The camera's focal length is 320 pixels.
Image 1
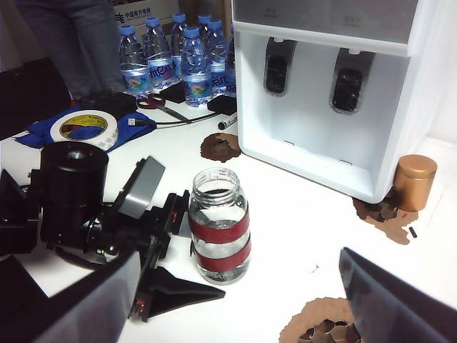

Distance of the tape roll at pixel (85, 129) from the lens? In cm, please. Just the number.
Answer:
64.6
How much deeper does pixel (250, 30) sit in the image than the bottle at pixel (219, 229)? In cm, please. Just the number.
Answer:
12.3
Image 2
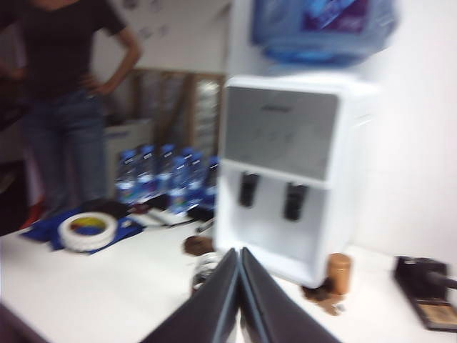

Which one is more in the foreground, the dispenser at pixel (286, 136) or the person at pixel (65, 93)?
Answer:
dispenser
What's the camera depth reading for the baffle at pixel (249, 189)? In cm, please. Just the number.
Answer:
68.8
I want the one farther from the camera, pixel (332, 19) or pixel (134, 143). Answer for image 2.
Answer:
pixel (134, 143)
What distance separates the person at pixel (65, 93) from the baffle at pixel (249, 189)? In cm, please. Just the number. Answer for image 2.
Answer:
113.6
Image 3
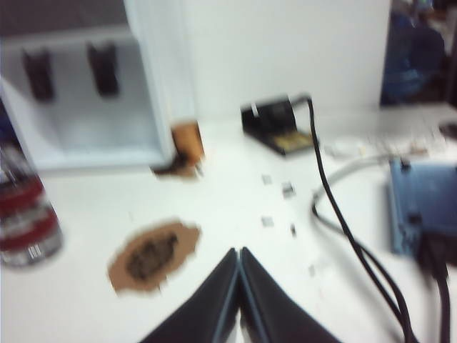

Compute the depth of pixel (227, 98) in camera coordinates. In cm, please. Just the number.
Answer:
76.7
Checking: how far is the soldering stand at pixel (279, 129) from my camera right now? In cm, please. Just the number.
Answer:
61.9
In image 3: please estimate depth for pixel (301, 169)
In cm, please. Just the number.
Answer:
51.9
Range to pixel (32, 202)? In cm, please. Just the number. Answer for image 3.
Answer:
34.2
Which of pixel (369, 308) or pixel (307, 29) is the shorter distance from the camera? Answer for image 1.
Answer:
pixel (369, 308)
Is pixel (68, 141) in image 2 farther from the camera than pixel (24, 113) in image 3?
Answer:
yes
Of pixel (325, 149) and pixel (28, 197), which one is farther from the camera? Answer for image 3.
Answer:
pixel (325, 149)
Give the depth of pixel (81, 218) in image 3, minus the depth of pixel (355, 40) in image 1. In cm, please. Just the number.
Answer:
7.9
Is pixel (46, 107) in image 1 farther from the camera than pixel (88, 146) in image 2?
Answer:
yes
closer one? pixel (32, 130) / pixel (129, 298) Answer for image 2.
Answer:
pixel (129, 298)
